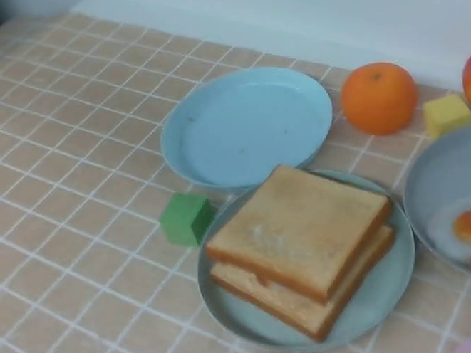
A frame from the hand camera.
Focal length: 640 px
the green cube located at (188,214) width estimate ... 1.7 inches
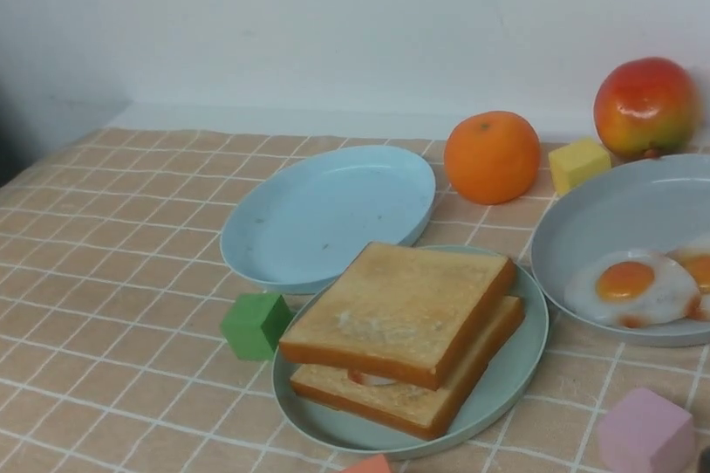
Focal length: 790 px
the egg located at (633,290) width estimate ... 3.2 inches
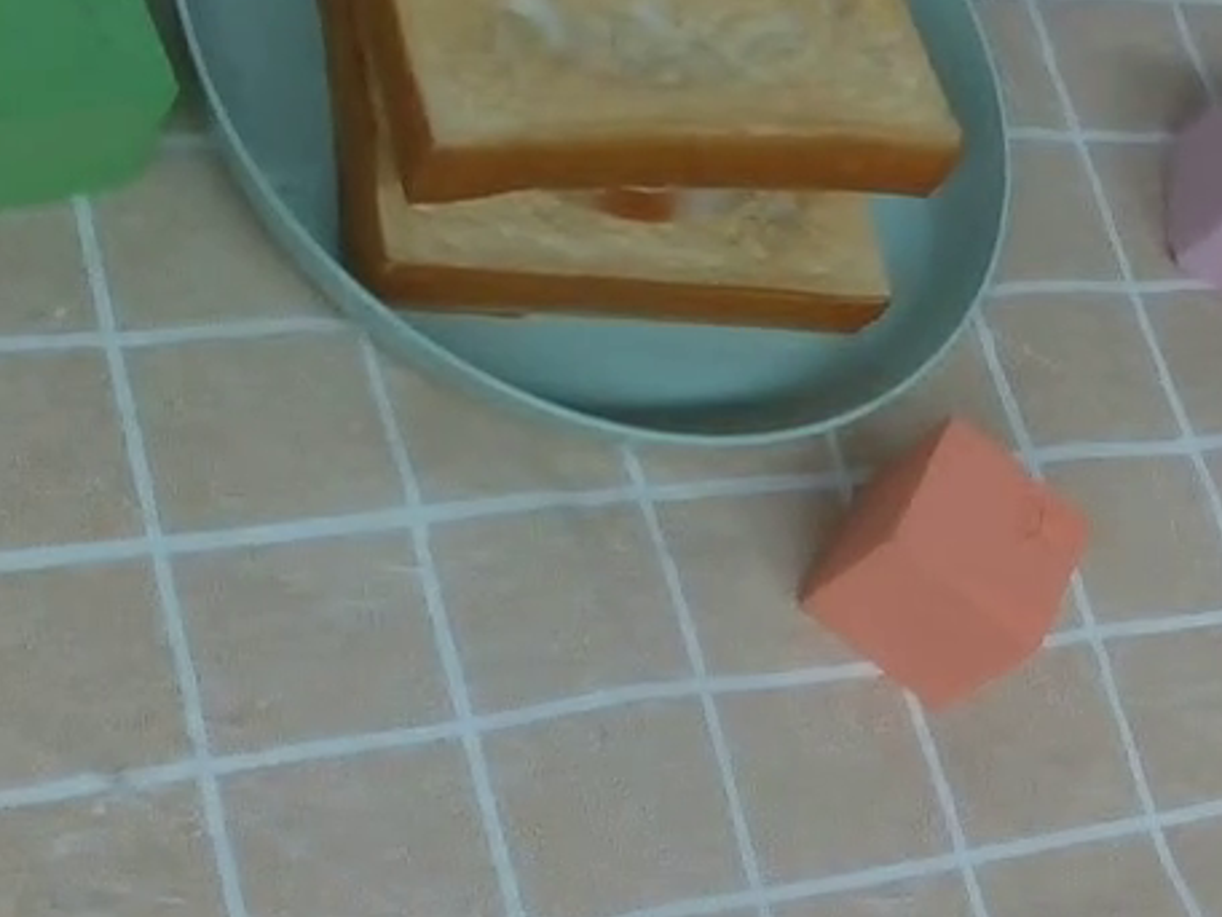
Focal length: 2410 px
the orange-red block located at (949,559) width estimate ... 1.7 inches
